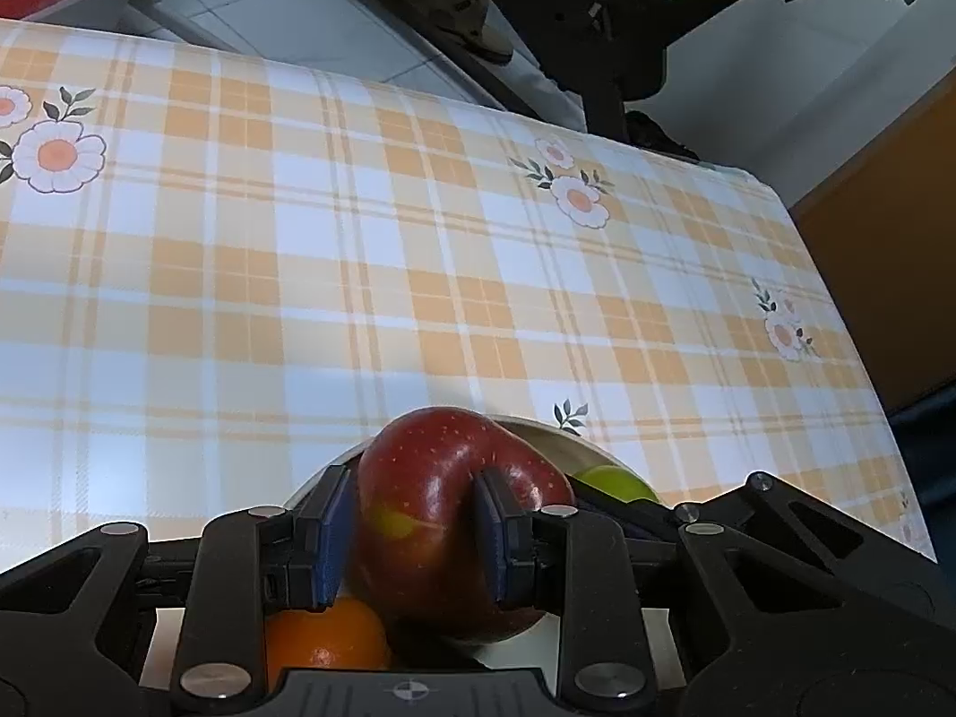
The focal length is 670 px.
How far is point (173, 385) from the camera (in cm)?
21.0
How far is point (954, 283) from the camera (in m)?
0.604
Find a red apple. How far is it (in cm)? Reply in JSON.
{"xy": [414, 553], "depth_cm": 14.9}
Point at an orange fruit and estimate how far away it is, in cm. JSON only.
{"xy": [339, 637], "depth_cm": 15.2}
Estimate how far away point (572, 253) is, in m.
0.333
